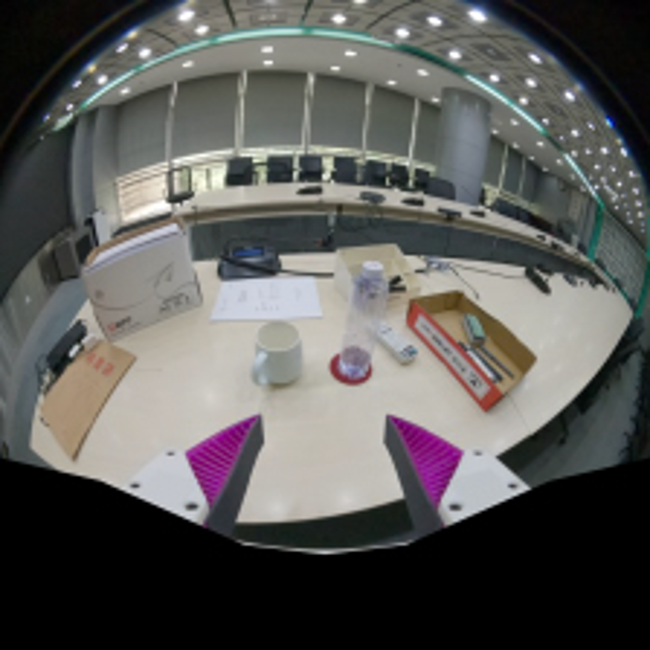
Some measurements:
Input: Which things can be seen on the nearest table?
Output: There is a mug, a clear bottle, a red coaster, a sheet of paper, a brown envelope, a white remote-like object and several boxes.
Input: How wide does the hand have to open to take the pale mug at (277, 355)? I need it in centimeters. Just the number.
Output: 7.6
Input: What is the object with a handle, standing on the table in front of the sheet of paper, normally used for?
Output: Holding drinks
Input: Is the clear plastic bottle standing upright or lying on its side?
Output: The bottle is standing upright.
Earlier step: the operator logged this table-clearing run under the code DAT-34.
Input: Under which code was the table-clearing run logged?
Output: DAT-34
